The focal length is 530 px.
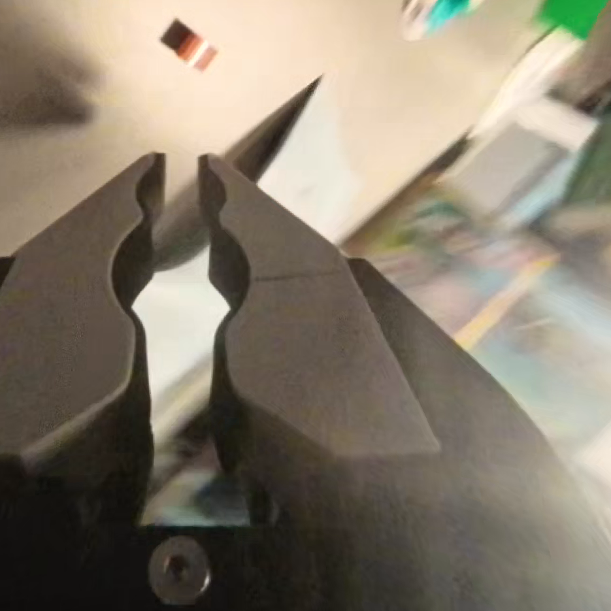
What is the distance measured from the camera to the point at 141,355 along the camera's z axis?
78mm

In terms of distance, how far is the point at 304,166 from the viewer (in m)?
0.26

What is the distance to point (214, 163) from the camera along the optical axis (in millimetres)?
119

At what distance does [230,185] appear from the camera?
11.3 cm

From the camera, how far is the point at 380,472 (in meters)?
0.07

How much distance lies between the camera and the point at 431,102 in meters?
0.39

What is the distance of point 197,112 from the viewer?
6.46 inches

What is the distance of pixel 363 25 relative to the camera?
0.687ft

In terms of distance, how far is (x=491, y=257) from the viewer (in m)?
0.60
